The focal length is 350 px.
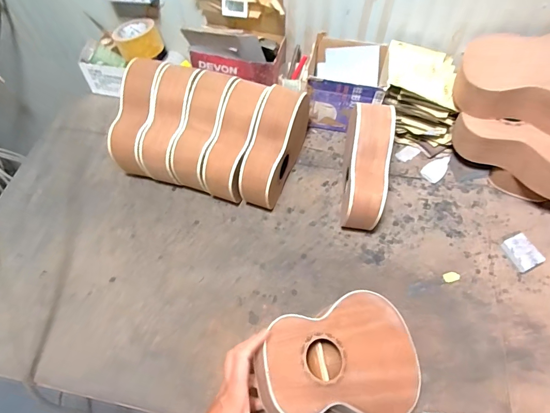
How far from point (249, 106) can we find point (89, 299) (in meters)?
0.464

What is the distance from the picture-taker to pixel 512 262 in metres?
0.651

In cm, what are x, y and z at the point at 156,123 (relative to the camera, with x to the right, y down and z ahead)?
(-22.9, -16.1, 68.2)

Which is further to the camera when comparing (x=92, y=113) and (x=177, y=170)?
(x=92, y=113)

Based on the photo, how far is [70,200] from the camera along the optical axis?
0.757m

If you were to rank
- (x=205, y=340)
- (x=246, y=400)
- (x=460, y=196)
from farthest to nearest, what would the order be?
(x=460, y=196), (x=205, y=340), (x=246, y=400)

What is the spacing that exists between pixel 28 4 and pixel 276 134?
0.860 metres

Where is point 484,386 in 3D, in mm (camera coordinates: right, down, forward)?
(340, 291, 560)

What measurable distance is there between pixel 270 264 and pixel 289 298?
77mm

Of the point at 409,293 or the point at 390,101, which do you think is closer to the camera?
the point at 409,293

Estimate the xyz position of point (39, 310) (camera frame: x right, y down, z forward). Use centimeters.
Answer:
(-42.4, 18.7, 63.8)

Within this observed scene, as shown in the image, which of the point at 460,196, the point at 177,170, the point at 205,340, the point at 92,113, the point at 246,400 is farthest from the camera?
the point at 92,113

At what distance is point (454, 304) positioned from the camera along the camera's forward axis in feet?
2.071

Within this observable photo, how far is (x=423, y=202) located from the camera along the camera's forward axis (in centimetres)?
73.9

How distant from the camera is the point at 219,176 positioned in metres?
0.661

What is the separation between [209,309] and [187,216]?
0.669ft

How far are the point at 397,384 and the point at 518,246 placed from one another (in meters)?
0.368

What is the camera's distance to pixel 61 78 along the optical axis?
1.201 metres

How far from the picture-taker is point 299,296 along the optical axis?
643mm

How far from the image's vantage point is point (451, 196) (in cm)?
74.8

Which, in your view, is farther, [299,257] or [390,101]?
[390,101]

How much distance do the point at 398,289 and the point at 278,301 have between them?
223 mm

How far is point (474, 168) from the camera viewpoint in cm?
75.5
